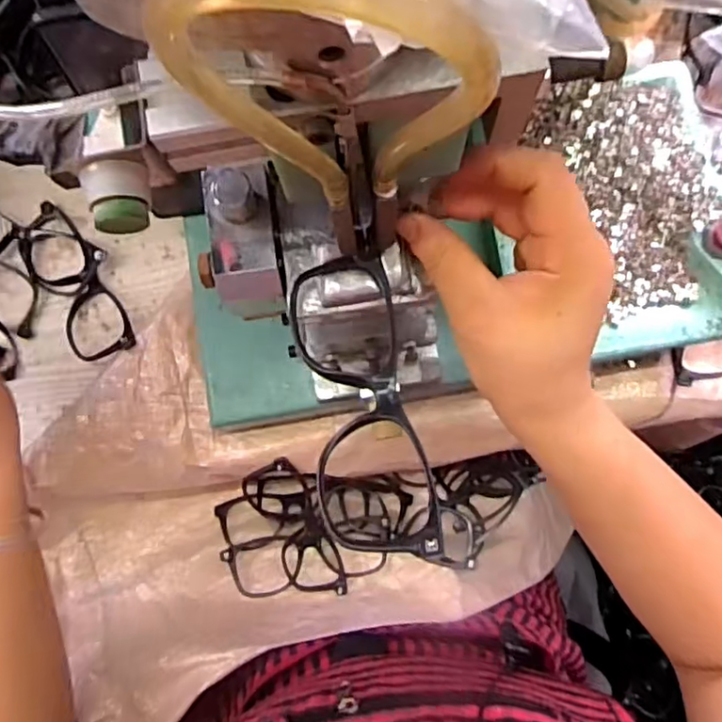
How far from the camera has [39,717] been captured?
1.259 ft

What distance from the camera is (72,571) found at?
54.3cm

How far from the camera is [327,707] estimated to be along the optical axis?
1.077 feet

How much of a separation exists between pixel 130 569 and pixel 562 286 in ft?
1.505

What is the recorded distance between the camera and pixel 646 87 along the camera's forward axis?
0.418 m

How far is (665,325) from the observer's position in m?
0.407

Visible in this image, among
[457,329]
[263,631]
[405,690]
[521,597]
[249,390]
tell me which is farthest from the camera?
[521,597]

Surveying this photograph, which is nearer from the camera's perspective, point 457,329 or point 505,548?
point 457,329

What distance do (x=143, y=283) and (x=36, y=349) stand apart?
0.322 feet

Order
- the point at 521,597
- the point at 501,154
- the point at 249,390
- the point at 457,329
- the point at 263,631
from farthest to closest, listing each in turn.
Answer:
1. the point at 521,597
2. the point at 263,631
3. the point at 249,390
4. the point at 457,329
5. the point at 501,154

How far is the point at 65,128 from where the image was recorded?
0.221 metres

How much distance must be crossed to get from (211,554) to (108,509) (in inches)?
3.89

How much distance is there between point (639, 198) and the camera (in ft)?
1.335

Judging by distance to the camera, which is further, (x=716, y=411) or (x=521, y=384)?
(x=716, y=411)

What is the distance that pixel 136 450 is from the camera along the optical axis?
462 mm

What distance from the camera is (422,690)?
32.7 centimetres

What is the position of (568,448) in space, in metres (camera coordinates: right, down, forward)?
(0.100, 0.042, 0.302)

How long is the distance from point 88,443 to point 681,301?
1.387 ft

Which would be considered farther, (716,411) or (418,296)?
(716,411)

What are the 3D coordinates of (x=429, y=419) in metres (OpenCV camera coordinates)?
(0.052, 0.044, 0.478)

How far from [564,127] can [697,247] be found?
116 mm

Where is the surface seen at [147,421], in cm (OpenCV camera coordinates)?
(-15.6, 4.4, 46.1)

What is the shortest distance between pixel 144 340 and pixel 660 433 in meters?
0.599
